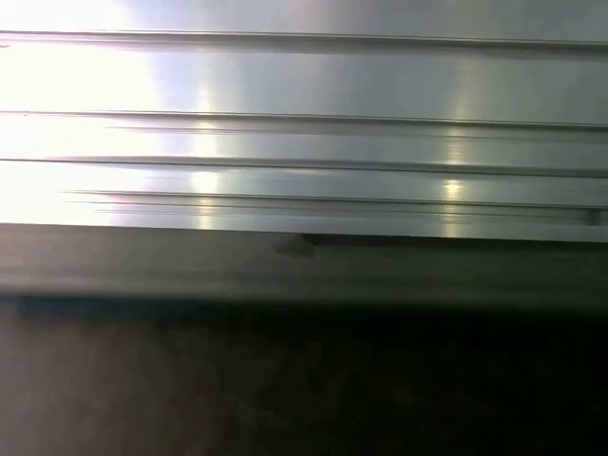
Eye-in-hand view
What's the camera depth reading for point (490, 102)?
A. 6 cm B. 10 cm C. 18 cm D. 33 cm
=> C
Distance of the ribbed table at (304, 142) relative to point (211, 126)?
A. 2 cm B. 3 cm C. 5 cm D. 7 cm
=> C
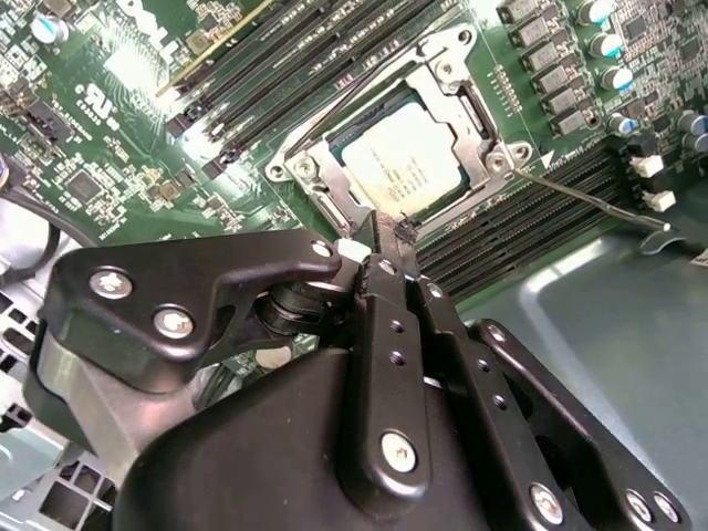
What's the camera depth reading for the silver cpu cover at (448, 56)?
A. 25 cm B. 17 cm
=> B
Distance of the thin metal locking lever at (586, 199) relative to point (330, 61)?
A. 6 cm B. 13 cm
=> B
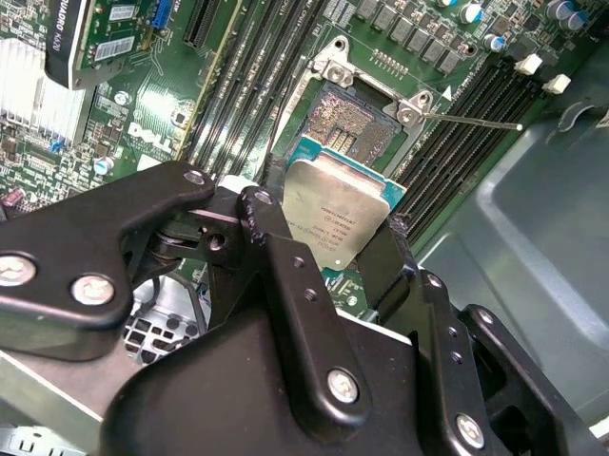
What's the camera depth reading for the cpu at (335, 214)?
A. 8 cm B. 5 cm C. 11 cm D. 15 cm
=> D
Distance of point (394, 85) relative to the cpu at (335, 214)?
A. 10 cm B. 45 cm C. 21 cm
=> A
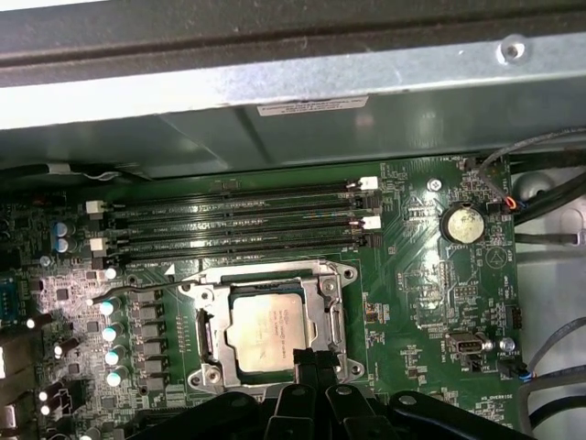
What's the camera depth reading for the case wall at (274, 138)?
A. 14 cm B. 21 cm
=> A
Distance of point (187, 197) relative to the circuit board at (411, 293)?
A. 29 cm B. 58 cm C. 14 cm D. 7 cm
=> C
